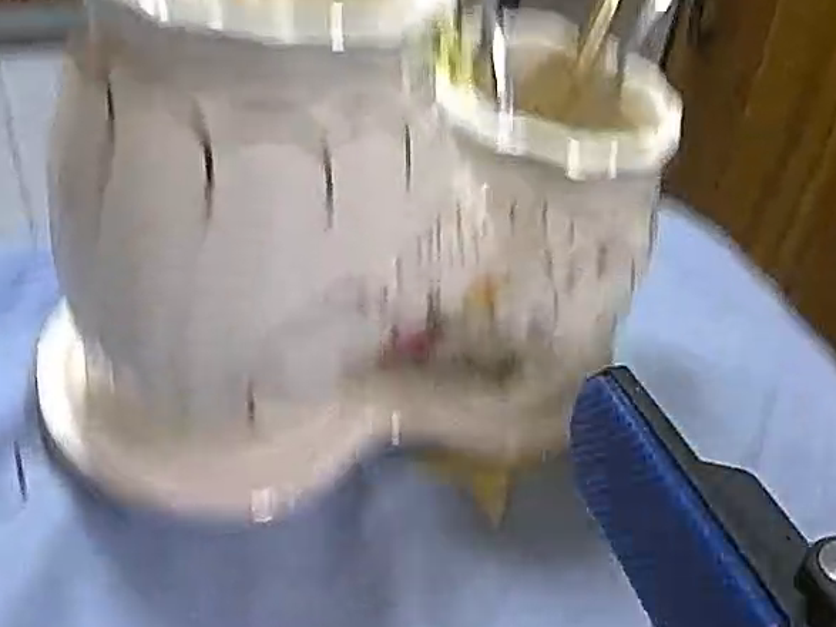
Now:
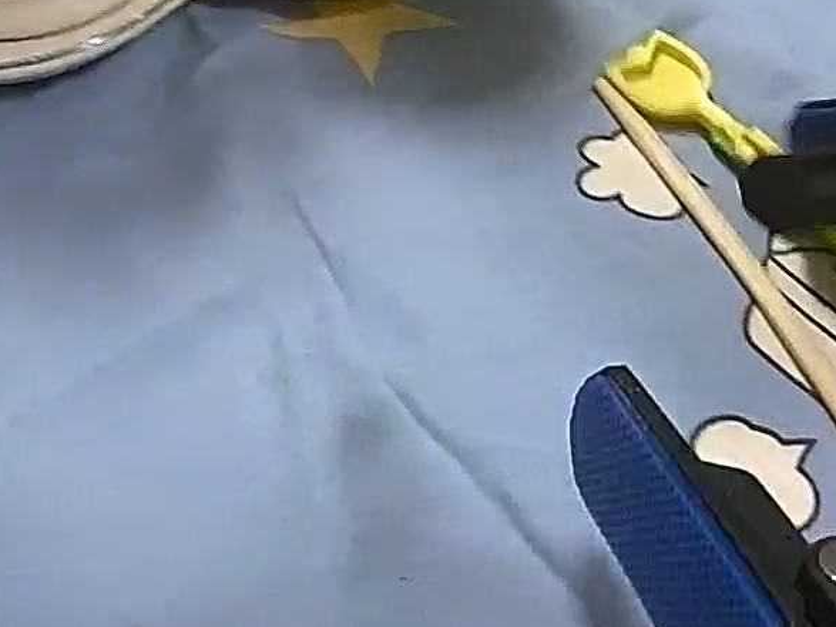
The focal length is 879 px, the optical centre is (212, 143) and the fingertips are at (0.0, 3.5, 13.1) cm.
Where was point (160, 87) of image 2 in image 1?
[327, 526]
